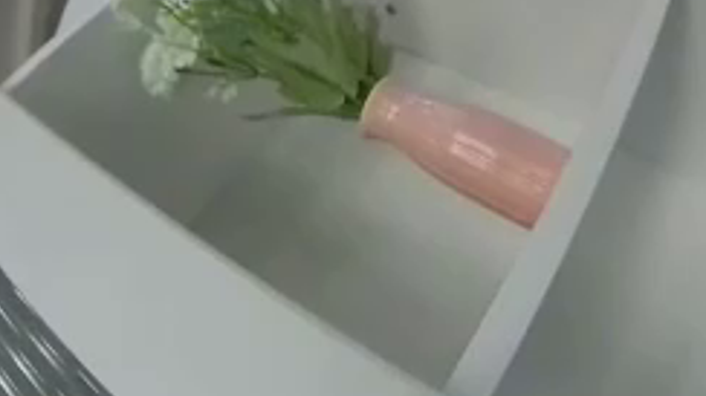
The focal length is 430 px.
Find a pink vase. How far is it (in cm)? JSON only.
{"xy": [461, 151], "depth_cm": 25.4}
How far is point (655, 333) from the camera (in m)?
0.37
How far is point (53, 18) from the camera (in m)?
2.89
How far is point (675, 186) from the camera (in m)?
0.44
